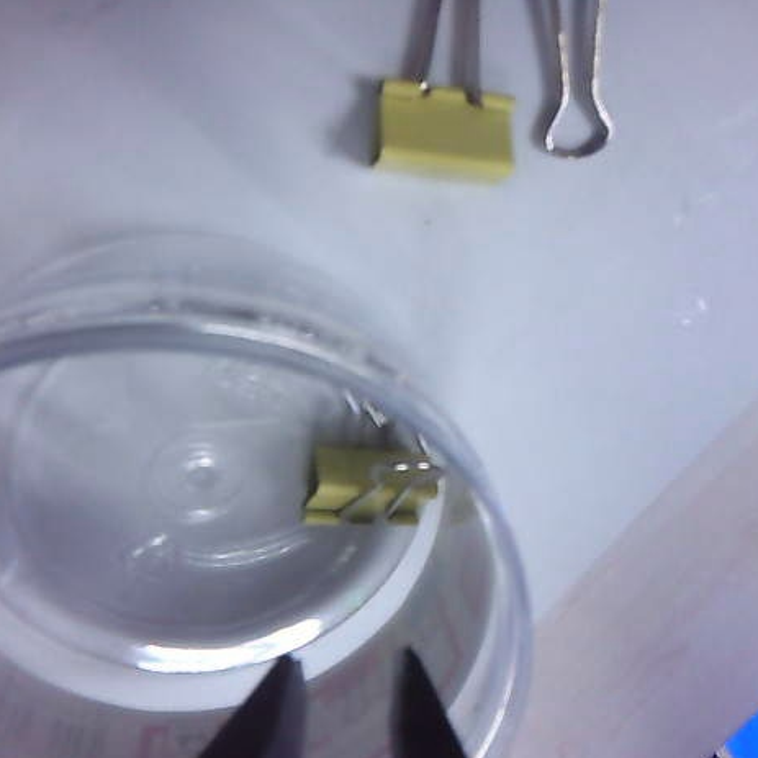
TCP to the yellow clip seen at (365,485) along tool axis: 5.8 cm.
